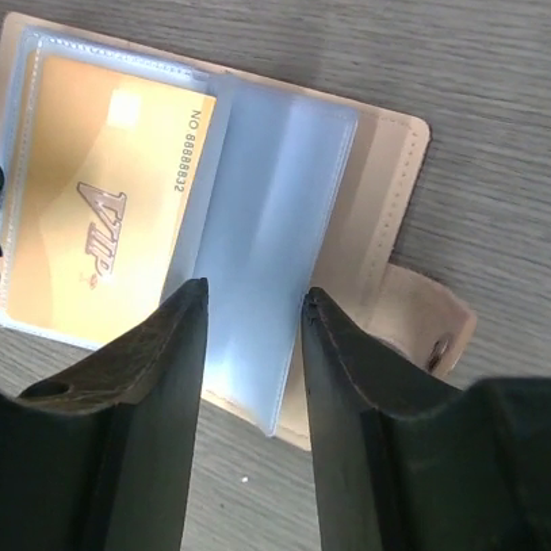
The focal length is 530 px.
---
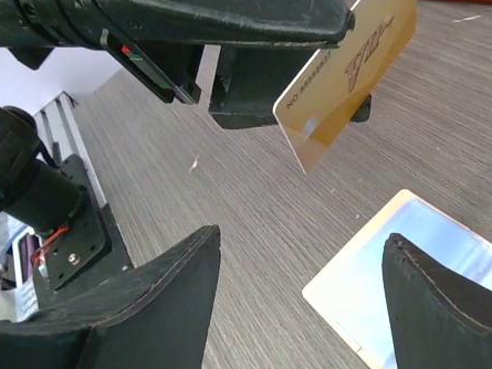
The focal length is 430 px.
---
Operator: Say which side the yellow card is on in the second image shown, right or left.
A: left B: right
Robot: B: right
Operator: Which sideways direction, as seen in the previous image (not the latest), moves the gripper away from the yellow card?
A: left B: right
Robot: B: right
